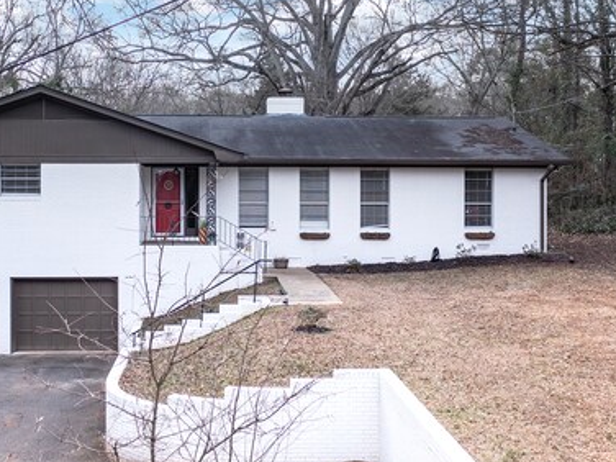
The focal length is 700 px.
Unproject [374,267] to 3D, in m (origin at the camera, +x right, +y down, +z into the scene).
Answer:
(1.57, 0.88, 17.22)

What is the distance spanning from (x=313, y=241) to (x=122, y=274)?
15.7 feet

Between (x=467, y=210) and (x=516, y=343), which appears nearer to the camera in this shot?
(x=516, y=343)

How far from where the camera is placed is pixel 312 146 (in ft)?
58.8

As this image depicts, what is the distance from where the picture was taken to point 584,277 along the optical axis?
15.9 m

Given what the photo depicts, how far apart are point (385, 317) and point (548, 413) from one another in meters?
4.45

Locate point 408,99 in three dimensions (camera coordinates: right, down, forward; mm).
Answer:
(4869, -6455, 34638)

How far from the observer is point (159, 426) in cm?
865

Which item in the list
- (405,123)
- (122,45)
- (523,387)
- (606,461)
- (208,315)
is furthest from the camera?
(122,45)

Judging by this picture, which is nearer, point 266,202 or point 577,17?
point 266,202

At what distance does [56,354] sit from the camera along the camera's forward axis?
48.2ft

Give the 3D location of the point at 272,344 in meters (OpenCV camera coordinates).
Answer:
(-0.53, 1.66, 10.37)

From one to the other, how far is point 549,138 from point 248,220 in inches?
653

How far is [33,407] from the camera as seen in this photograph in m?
10.9

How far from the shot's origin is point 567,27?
20.1 m

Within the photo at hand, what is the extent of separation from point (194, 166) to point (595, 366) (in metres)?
10.3

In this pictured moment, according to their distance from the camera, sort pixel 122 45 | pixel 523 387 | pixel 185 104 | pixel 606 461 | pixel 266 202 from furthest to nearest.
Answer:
pixel 185 104, pixel 122 45, pixel 266 202, pixel 523 387, pixel 606 461

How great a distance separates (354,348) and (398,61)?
23727 mm

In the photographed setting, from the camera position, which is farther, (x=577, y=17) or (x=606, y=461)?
(x=577, y=17)

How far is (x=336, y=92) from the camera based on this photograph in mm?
31340

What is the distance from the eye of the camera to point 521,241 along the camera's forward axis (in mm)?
18573

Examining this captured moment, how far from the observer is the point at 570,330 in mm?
10942

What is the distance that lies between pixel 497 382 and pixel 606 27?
16.3m
